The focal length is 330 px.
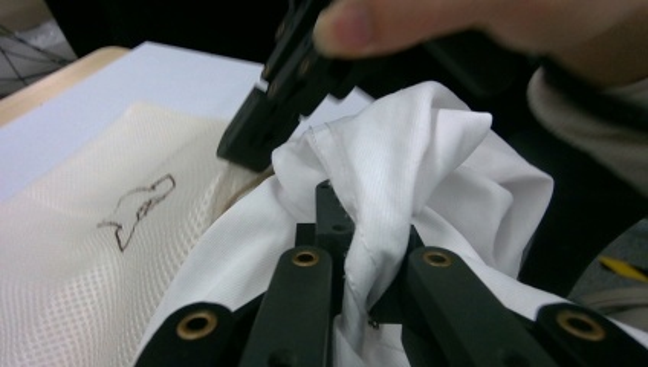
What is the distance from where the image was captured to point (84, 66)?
47.5cm

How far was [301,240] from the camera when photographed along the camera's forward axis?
89 mm

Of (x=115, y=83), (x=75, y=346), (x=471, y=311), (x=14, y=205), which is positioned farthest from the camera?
(x=115, y=83)

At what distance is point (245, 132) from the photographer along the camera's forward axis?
156 millimetres

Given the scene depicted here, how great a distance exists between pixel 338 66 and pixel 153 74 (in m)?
0.42

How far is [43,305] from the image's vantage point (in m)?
0.24

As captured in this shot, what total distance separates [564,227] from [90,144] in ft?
1.75

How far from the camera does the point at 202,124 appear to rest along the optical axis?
15.36 inches

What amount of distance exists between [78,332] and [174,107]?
27.2cm

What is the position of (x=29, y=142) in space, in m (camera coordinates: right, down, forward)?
(-0.320, -0.045, 0.358)

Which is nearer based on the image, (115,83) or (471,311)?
(471,311)

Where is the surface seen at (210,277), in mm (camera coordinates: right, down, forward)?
(-37, 31, 108)

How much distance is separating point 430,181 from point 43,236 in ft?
1.07

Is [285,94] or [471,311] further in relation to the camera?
[285,94]

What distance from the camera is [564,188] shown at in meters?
0.34

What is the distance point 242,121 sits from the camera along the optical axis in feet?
0.51

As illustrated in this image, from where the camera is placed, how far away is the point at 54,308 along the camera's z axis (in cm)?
23.7

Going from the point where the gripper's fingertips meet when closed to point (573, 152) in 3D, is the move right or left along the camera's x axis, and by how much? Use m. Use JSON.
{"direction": "right", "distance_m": 0.229}

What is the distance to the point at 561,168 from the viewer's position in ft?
1.06

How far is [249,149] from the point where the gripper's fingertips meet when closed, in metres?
0.07

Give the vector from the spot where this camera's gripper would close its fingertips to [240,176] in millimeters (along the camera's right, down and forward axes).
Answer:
(-55, -11, 67)

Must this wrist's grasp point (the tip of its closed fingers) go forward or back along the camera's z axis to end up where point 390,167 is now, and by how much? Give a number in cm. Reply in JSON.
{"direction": "back", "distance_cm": 2.3}

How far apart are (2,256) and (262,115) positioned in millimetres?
268

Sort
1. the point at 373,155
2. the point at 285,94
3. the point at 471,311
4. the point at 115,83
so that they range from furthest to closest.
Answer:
the point at 115,83 → the point at 285,94 → the point at 373,155 → the point at 471,311

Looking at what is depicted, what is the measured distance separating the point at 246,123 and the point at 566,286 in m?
0.48

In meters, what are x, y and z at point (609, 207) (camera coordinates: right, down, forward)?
(0.289, 0.024, 0.334)

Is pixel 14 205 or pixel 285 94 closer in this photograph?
pixel 285 94
